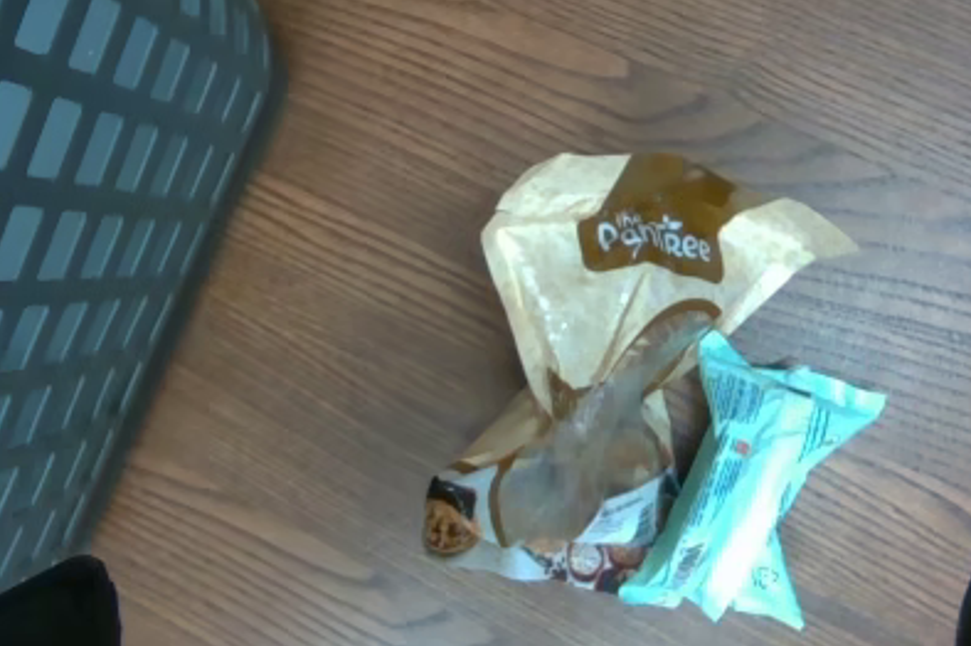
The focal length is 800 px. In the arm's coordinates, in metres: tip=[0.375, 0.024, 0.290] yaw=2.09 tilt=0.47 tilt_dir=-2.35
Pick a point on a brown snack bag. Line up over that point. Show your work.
Brown snack bag: pixel (641, 255)
Spot straight below the gripper: (603, 403)
Offset right in the image ≈ 0.015 m
Offset up in the image ≈ 0.060 m
Image right, in the arm's axes = (cos(yaw), sin(yaw)) = (cos(2.09), sin(2.09)) = (-0.496, 0.868)
Image up, in the arm's axes = (-sin(yaw), cos(yaw)) = (-0.868, -0.496)
Move = offset right × image right + offset up × image up = 0.015 × (-0.496, 0.868) + 0.060 × (-0.868, -0.496) = (-0.060, -0.017) m
Target = tip + move = (0.375, 0.024) + (-0.060, -0.017) = (0.315, 0.007) m
Distance to move = √((-0.060)² + (-0.017)²) = 0.062 m
Lined up before the move (within 0.02 m)? 0.062 ≥ 0.02, so no
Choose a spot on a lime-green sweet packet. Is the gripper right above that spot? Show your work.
Lime-green sweet packet: pixel (784, 410)
Spot straight below the gripper: (603, 403)
Offset right in the image ≈ 0.076 m
Offset up in the image ≈ -0.004 m
Image right, in the arm's axes = (cos(yaw), sin(yaw)) = (cos(2.09), sin(2.09)) = (-0.496, 0.868)
Image up, in the arm's axes = (-sin(yaw), cos(yaw)) = (-0.868, -0.496)
Move = offset right × image right + offset up × image up = 0.076 × (-0.496, 0.868) + (-0.004) × (-0.868, -0.496) = (-0.034, 0.068) m
Target = tip + move = (0.375, 0.024) + (-0.034, 0.068) = (0.341, 0.092) m
Distance to move = √((-0.034)² + 0.068²) = 0.076 m
Lined up (within 0.02 m)? 0.076 ≥ 0.02, so no
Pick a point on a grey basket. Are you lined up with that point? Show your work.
Grey basket: pixel (13, 77)
Spot straight below the gripper: (603, 403)
Offset right in the image ≈ -0.172 m
Offset up in the image ≈ 0.104 m
Image right, in the arm's axes = (cos(yaw), sin(yaw)) = (cos(2.09), sin(2.09)) = (-0.496, 0.868)
Image up, in the arm's axes = (-sin(yaw), cos(yaw)) = (-0.868, -0.496)
Move = offset right × image right + offset up × image up = -0.172 × (-0.496, 0.868) + 0.104 × (-0.868, -0.496) = (-0.005, -0.201) m
Target = tip + move = (0.375, 0.024) + (-0.005, -0.201) = (0.370, -0.177) m
Distance to move = √((-0.005)² + (-0.201)²) = 0.201 m
Lined up (within 0.02 m)? 0.201 ≥ 0.02, so no
